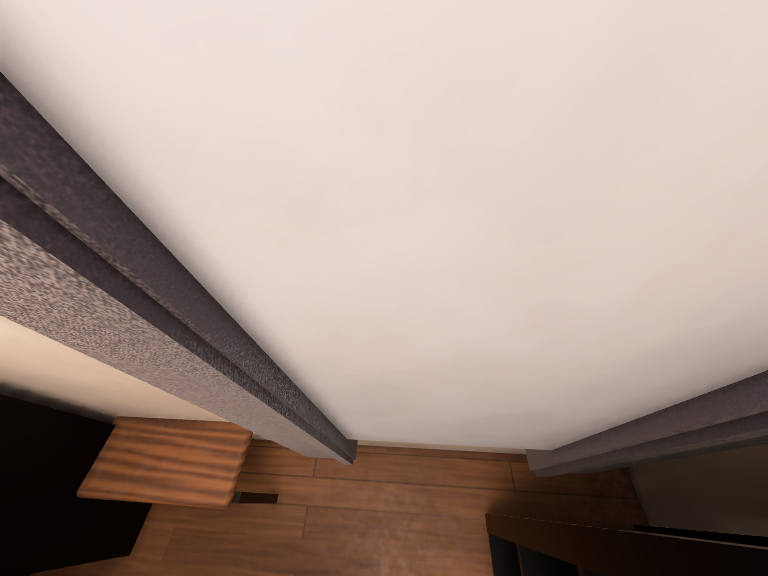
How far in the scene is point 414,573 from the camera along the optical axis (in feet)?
4.312

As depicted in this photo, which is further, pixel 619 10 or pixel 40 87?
pixel 40 87

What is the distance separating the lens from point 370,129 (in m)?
0.169

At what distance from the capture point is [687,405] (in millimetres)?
505

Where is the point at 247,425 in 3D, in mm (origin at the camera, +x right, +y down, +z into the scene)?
(-359, 361, 735)

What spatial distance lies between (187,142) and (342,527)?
5.979 ft

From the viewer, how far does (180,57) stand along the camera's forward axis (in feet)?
0.479

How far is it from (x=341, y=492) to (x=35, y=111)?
5.977 ft

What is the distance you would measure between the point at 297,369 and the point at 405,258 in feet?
1.130

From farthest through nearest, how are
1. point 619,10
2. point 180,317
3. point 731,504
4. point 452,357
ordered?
point 731,504, point 452,357, point 180,317, point 619,10

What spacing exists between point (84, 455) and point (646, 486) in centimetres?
262.0

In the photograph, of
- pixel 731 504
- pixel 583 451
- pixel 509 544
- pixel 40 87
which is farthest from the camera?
pixel 509 544

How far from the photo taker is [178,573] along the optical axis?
1369mm

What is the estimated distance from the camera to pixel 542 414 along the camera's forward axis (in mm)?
634

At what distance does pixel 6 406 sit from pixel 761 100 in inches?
71.43

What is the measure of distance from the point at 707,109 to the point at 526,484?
1.855 metres

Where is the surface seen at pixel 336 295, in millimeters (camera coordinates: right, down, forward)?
(-53, 8, 309)

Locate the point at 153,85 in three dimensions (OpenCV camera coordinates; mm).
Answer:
(-129, -114, 157)

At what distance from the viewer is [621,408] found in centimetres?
56.6

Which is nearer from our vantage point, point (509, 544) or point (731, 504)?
point (731, 504)

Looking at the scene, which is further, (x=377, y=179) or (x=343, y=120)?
(x=377, y=179)

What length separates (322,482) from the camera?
1.556m

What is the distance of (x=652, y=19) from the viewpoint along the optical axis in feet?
0.410
